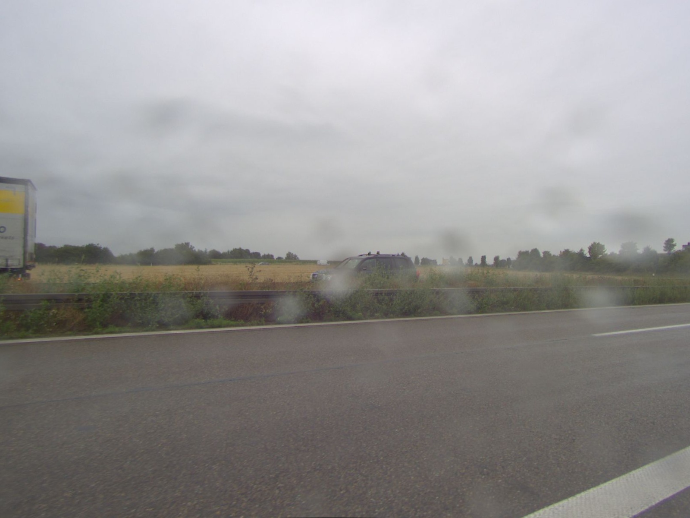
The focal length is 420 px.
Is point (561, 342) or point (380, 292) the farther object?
point (380, 292)

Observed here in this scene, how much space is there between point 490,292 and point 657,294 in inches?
455

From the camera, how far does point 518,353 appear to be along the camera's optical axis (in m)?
7.06

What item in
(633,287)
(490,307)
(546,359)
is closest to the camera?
(546,359)

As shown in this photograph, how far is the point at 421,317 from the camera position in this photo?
1146 centimetres

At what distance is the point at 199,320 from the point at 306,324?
242 centimetres

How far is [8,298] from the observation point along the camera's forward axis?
783 centimetres

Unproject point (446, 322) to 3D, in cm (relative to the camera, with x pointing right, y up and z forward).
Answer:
(248, -149, 1043)

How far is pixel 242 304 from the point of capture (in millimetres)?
10343

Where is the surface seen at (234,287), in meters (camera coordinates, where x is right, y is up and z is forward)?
(-2.75, -0.68, 10.50)

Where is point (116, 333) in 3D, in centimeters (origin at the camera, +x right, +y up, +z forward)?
(-462, -144, 842)

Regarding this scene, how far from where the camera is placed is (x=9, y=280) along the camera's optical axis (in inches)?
331

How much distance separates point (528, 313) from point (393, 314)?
14.2 ft

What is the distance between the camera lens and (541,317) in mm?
12021

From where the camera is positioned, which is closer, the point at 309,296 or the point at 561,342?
the point at 561,342

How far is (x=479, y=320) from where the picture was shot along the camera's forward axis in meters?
11.0

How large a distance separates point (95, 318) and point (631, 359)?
9.71m

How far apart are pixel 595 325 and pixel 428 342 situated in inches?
225

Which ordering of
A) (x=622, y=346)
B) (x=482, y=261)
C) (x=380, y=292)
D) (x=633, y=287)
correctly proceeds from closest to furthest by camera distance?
(x=622, y=346) < (x=380, y=292) < (x=482, y=261) < (x=633, y=287)

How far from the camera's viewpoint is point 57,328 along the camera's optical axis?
797 centimetres

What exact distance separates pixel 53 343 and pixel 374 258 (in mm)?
8936

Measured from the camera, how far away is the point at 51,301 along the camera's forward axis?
26.6 feet
